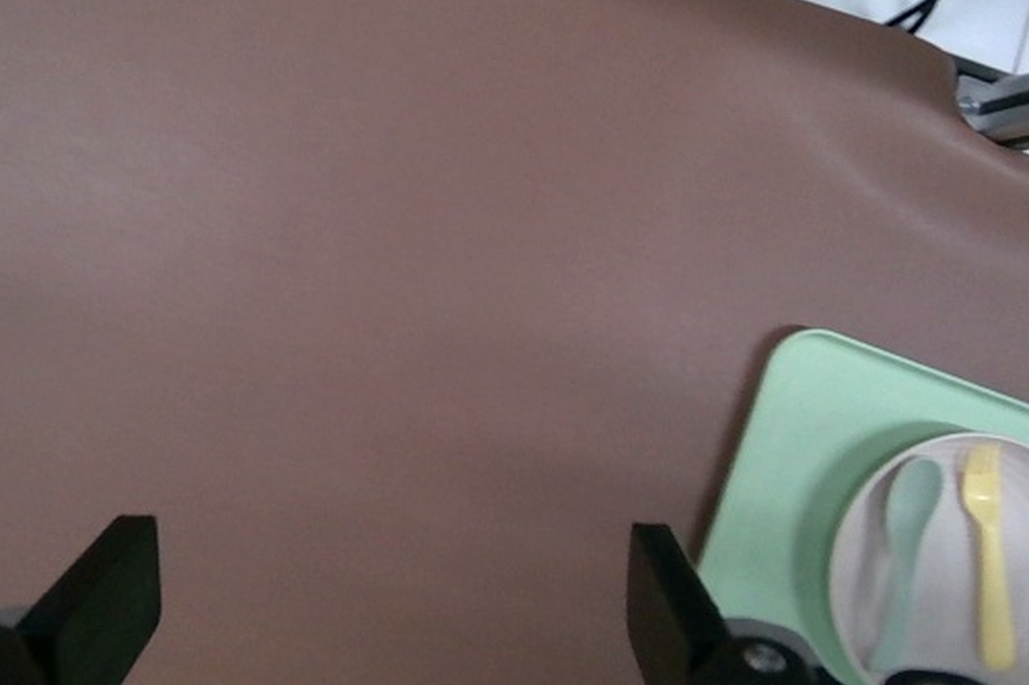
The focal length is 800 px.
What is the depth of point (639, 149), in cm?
54.3
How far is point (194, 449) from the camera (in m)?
0.51
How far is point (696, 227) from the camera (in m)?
0.55
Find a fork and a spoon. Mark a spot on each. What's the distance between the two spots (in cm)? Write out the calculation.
Fork: pixel (980, 492), depth ≈ 54.1 cm
Spoon: pixel (916, 488), depth ≈ 54.2 cm
Difference in the image plane ≈ 4.4 cm
Depth difference = 54.2 - 54.1 = 0.1 cm
Total distance = √(difference in the image plane² + depth difference²) = √(4.4² + 0.1²) = 4.4 cm
